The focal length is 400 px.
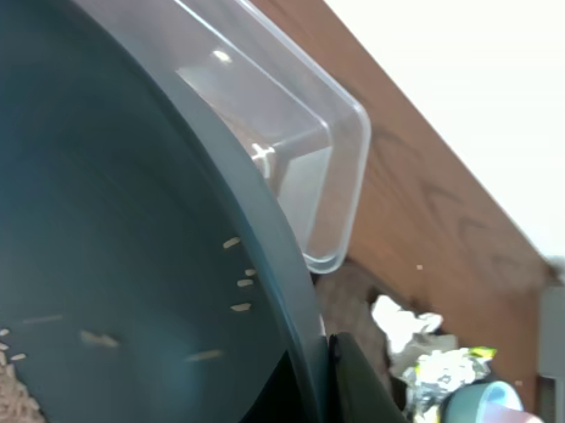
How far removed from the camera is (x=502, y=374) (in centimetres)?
53.7

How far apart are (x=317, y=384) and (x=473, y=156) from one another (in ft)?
1.91

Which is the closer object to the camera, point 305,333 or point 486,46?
point 305,333

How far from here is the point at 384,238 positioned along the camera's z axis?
433mm

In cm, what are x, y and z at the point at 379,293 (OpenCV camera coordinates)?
(10.0, 8.5, 40.0)

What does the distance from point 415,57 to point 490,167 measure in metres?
0.22

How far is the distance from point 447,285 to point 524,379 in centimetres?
24.5

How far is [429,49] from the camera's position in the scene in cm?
45.4

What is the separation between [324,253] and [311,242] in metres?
0.02

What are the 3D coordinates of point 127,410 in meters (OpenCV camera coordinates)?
(-0.055, 0.071, 0.145)

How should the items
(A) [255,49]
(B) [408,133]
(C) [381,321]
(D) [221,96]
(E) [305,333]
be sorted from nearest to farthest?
(E) [305,333]
(A) [255,49]
(D) [221,96]
(C) [381,321]
(B) [408,133]

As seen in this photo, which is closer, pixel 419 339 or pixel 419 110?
pixel 419 339

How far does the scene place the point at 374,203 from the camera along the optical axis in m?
0.43

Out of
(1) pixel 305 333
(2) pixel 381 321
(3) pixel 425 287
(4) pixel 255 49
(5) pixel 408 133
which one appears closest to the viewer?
(1) pixel 305 333

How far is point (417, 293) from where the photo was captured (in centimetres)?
45.0

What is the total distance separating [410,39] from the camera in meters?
0.45

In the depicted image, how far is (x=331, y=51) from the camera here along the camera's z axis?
0.44 metres

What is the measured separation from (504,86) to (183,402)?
493 millimetres

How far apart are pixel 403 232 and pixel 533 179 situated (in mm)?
266

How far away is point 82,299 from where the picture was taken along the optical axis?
5.87 inches

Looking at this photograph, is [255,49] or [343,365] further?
[255,49]

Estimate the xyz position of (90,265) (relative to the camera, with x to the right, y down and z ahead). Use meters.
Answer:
(-0.066, 0.019, 0.143)

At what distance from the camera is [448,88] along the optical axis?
19.18 inches
